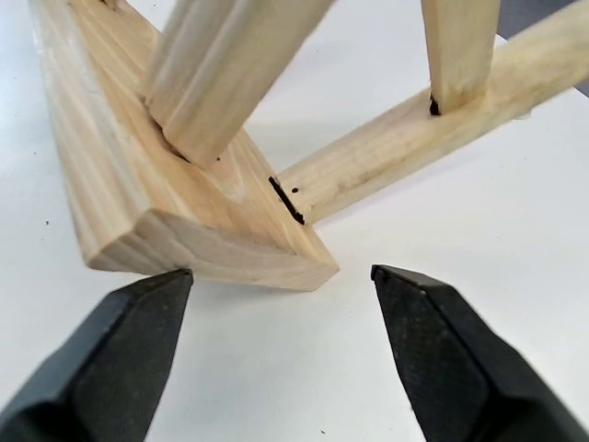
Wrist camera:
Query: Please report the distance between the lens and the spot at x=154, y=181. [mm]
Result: 76 mm
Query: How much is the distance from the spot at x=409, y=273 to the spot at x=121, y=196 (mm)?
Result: 85 mm
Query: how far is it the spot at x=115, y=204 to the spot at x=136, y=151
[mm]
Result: 16 mm
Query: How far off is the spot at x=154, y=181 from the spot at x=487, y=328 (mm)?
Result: 88 mm
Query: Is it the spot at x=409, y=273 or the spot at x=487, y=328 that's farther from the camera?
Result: the spot at x=409, y=273
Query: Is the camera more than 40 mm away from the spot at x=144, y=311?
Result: yep
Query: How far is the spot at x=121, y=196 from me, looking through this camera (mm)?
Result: 74 mm
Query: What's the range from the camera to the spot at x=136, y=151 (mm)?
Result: 78 mm
